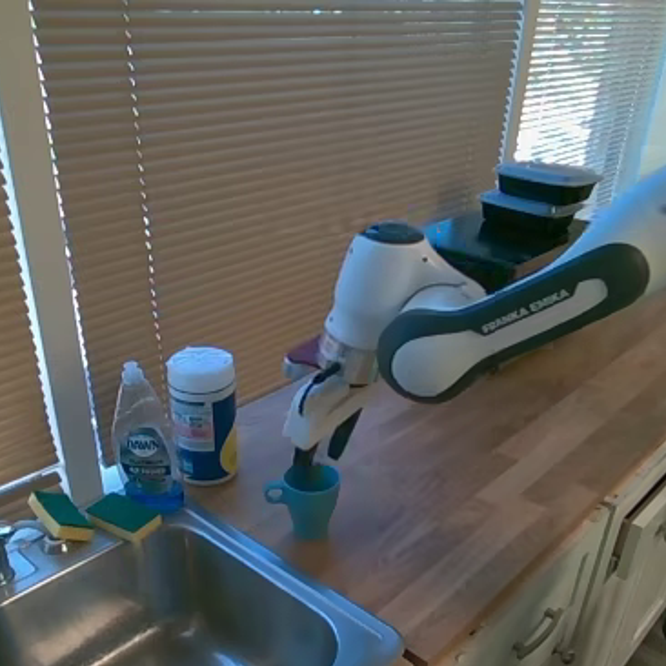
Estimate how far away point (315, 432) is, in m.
0.874
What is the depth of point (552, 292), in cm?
66.3
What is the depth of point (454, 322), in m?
0.704
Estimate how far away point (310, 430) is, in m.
0.858
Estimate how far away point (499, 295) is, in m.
0.690
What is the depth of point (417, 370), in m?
0.725
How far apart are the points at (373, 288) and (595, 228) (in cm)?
22.4
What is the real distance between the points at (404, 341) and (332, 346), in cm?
14.7
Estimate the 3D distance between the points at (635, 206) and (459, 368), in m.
0.207
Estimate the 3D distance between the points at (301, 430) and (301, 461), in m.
0.092
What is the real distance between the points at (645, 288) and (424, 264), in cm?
21.8
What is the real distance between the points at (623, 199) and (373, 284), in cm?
24.8
